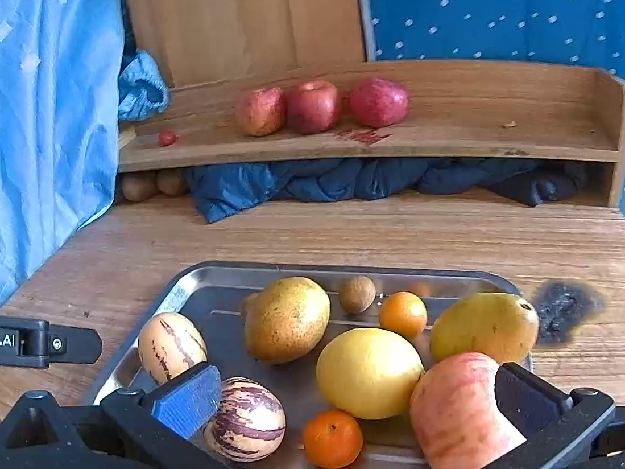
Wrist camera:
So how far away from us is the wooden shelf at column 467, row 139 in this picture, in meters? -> 0.424 meters.
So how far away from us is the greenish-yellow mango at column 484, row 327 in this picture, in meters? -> 0.228 meters.
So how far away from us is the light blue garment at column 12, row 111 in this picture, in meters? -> 0.368 meters.
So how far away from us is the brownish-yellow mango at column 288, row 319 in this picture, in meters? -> 0.267 meters.
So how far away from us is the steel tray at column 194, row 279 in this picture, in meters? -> 0.372 meters.
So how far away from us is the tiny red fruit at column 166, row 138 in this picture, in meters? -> 0.523 meters.
